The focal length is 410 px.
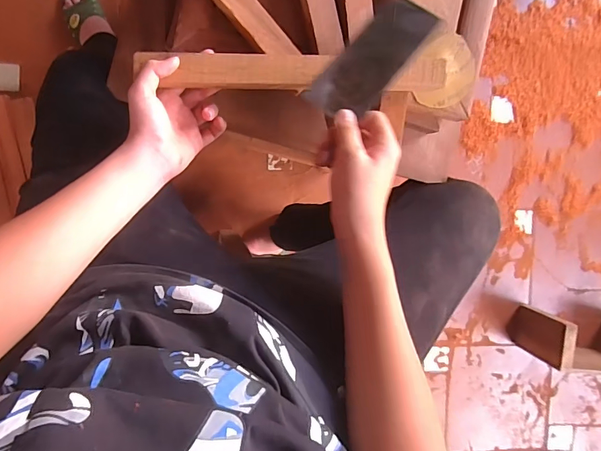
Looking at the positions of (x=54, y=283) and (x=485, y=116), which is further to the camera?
(x=485, y=116)

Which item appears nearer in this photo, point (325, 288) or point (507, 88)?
point (325, 288)

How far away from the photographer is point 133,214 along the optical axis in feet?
1.25

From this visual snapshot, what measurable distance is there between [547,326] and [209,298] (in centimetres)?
107.0

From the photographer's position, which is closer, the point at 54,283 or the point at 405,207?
the point at 54,283

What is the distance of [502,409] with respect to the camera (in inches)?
50.51

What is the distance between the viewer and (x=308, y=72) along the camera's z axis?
1.395 ft

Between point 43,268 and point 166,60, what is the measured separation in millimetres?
225

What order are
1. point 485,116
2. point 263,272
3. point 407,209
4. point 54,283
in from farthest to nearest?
1. point 485,116
2. point 407,209
3. point 263,272
4. point 54,283

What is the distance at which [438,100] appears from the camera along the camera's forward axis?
523mm

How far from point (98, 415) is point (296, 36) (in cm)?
42.4

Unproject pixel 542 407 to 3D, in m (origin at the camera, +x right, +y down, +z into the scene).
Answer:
(0.655, 0.493, 1.309)

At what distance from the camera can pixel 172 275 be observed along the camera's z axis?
365 mm

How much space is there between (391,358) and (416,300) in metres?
0.10

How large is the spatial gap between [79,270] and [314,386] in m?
0.23

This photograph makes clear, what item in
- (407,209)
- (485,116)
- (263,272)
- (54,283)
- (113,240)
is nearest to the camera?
(54,283)

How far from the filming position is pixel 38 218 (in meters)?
0.32

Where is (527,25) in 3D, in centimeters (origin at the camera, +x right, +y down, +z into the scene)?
(60.3, -54.7, 116.5)

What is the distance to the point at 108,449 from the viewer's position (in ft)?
0.70

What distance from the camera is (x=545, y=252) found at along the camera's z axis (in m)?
1.25

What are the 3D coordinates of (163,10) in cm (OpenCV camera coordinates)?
(-17.6, -27.7, 48.7)

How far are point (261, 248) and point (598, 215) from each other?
3.201ft

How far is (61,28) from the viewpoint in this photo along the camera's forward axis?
3.033 feet
